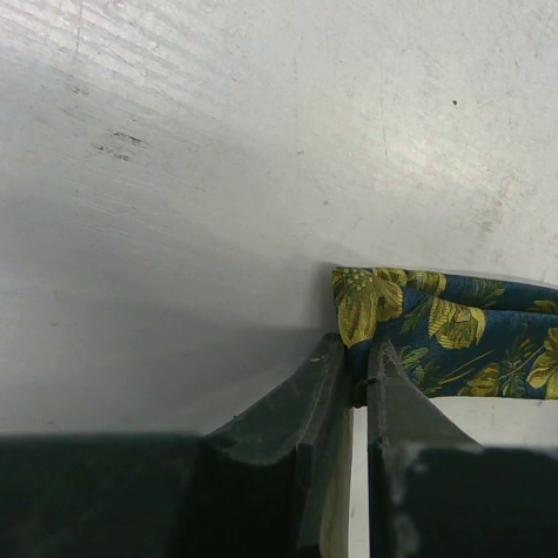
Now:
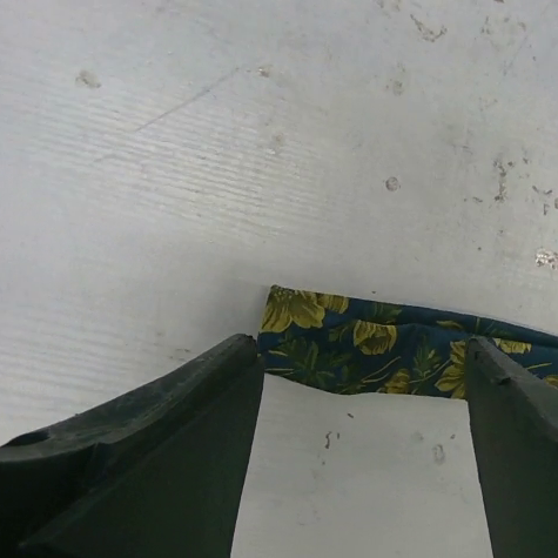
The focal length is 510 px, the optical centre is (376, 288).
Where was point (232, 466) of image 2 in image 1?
on the gripper
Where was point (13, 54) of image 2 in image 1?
out of view
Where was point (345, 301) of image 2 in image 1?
moved
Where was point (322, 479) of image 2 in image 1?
hidden
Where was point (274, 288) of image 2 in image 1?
moved
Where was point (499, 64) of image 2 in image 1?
out of view
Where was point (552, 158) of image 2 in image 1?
out of view
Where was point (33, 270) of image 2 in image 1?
out of view
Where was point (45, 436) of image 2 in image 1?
on the gripper
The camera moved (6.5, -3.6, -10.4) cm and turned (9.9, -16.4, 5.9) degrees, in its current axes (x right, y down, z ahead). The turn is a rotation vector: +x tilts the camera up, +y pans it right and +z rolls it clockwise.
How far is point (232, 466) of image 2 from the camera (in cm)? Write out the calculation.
Match in image 1: it moves with the camera, so can't triangulate
Estimated depth ≈ 11.7 cm
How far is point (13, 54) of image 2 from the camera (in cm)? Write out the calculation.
Match in image 1: out of view, so can't triangulate
Estimated depth ≈ 19.6 cm
